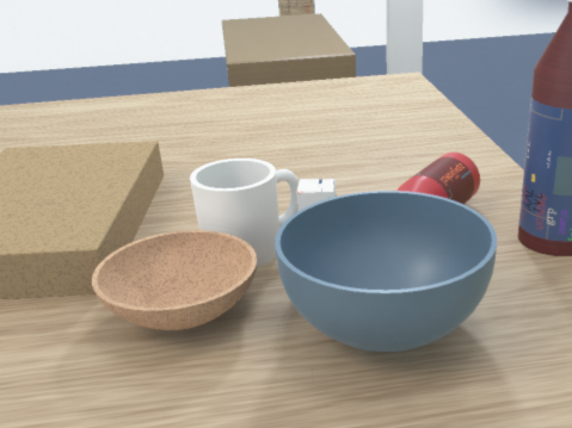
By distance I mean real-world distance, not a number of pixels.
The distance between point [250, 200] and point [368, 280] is 117 mm.
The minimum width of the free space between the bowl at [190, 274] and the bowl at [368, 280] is 25 mm.
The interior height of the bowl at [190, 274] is 37 mm.
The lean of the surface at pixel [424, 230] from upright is 15°.
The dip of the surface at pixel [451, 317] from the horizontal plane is 73°.
